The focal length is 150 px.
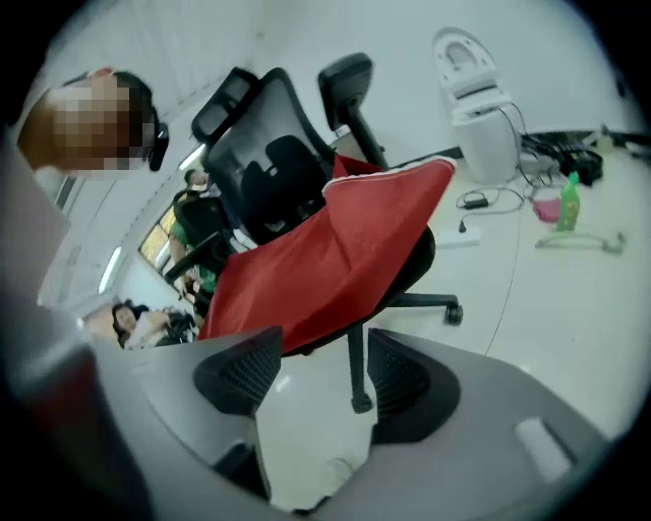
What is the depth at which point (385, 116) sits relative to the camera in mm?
1133

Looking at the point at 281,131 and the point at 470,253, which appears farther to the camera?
the point at 470,253

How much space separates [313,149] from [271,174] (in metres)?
0.172

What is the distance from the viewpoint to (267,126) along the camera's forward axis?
16.43 inches

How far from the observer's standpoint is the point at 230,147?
465mm

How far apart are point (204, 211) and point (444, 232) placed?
140.9 centimetres

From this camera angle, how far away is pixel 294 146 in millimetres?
430

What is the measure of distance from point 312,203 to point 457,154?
4.578ft

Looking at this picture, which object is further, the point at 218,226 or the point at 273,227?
the point at 218,226

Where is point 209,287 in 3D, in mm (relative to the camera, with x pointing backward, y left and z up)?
(-805, 738, -204)

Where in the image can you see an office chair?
[419,250]

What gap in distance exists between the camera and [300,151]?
1.424 feet

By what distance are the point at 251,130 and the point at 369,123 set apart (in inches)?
58.07

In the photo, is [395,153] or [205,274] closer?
[205,274]

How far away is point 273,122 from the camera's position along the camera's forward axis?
0.409 metres

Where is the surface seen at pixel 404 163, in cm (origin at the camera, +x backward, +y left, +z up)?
(-141.5, -82.9, 98.9)

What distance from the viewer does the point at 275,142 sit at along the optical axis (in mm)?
436

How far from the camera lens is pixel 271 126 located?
1.362 feet
